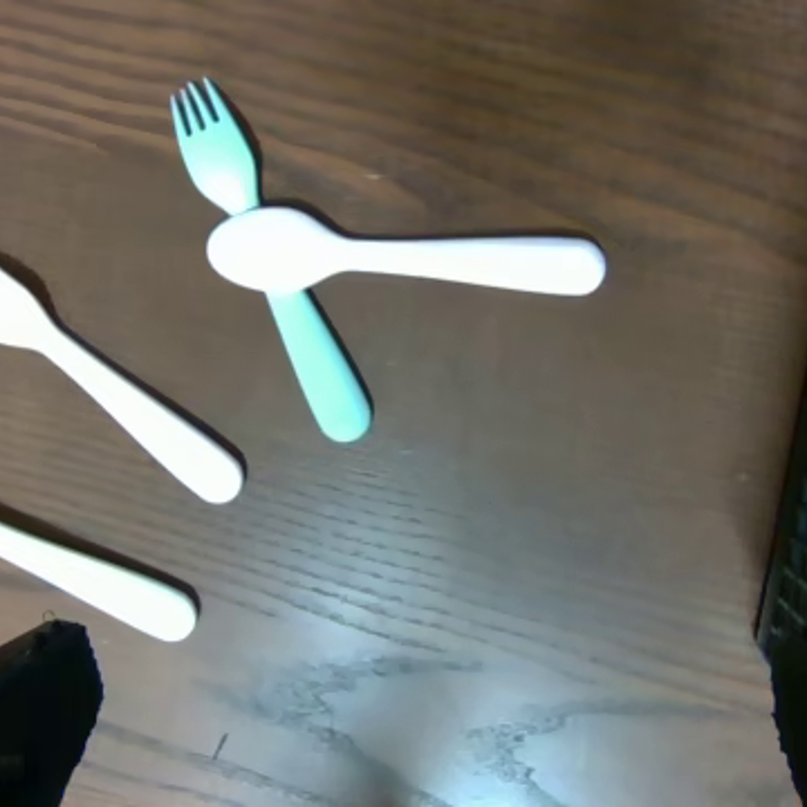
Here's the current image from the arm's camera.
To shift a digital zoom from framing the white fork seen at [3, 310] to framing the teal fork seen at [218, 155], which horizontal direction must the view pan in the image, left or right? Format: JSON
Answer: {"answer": "right"}
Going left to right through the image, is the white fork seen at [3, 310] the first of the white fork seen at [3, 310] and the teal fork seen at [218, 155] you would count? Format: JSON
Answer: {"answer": "yes"}
